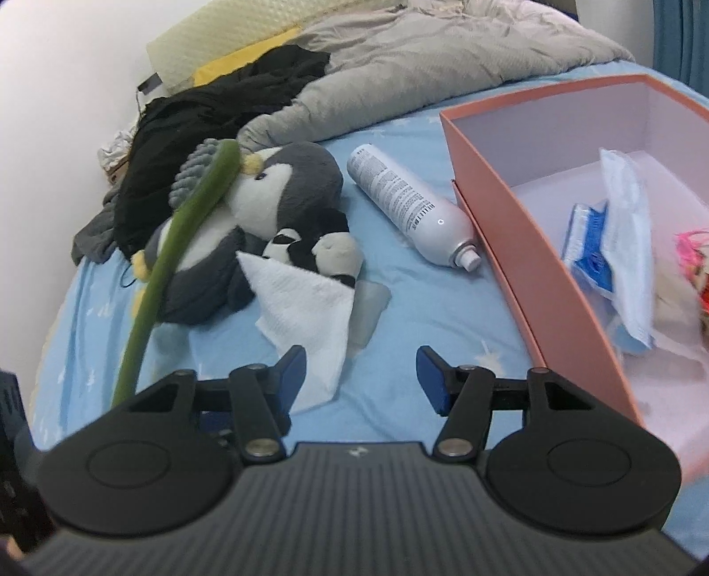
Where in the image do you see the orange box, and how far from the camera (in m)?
[531,248], 0.176 m

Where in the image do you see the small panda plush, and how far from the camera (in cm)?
(310,252), 33.6 cm

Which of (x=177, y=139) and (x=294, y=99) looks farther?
(x=294, y=99)

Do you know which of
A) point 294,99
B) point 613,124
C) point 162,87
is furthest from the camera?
point 162,87

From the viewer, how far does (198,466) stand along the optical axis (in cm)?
4.6

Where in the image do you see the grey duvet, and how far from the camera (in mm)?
(398,70), 494 mm

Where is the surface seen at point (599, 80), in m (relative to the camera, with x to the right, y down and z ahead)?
(0.279, -0.227, 0.257)

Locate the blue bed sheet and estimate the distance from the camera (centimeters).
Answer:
[421, 310], 29.7 centimeters

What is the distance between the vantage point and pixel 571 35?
1.809ft

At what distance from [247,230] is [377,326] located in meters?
0.189

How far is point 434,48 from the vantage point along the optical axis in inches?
19.35

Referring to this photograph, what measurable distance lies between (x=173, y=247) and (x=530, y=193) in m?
0.421

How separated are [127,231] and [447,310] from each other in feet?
2.027

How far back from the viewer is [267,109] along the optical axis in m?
0.542

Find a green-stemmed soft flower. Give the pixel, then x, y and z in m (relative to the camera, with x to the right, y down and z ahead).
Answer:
[177,248], at (-0.213, -0.030, 0.341)

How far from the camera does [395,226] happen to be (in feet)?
1.242

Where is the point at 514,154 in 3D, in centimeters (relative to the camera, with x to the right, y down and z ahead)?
(17.4, -13.6, 32.6)

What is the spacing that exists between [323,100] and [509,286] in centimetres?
45.7

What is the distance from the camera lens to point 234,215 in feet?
1.191

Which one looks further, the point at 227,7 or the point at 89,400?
the point at 227,7

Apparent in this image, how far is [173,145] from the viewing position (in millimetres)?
494

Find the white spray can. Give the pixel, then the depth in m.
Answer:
[412, 208], 0.318 m

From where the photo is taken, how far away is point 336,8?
1.305 meters
